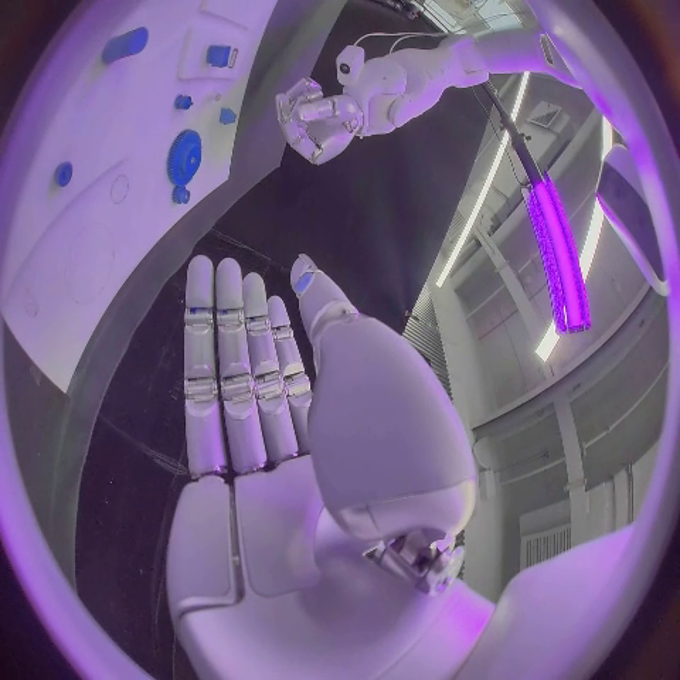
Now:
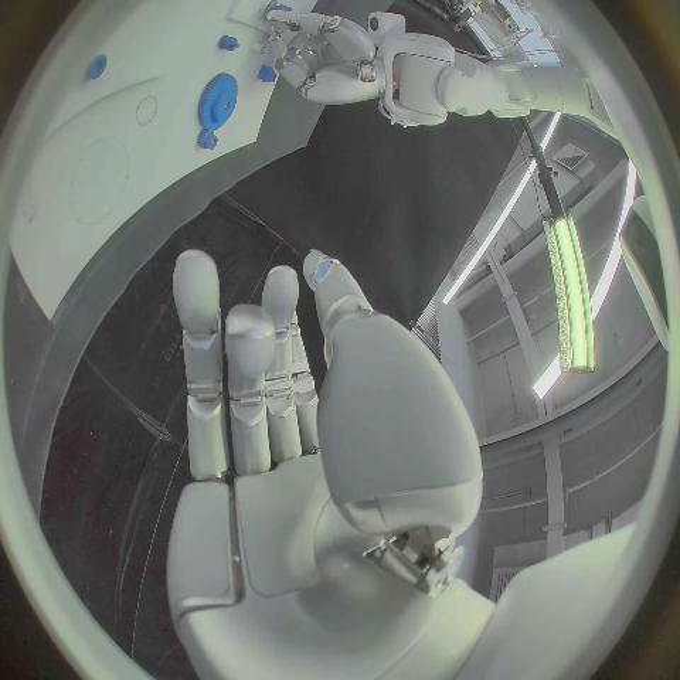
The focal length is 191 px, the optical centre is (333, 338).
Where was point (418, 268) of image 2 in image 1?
[406, 258]
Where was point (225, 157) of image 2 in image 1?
[202, 203]
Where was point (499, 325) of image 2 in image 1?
[495, 296]
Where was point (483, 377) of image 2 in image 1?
[487, 350]
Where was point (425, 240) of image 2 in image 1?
[410, 229]
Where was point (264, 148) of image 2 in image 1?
[238, 181]
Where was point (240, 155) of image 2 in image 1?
[215, 196]
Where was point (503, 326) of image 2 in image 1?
[500, 296]
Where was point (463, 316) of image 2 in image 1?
[460, 294]
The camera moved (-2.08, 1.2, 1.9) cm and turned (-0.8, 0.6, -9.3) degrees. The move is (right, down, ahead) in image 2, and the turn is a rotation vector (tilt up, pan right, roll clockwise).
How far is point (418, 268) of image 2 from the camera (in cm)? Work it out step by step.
In image 1: (406, 258)
Lens distortion: too large to triangulate
Estimated depth ≈ 115.7 cm
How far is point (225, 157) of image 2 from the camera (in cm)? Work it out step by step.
In image 1: (202, 203)
Lens distortion: too large to triangulate
Estimated depth ≈ 23.7 cm
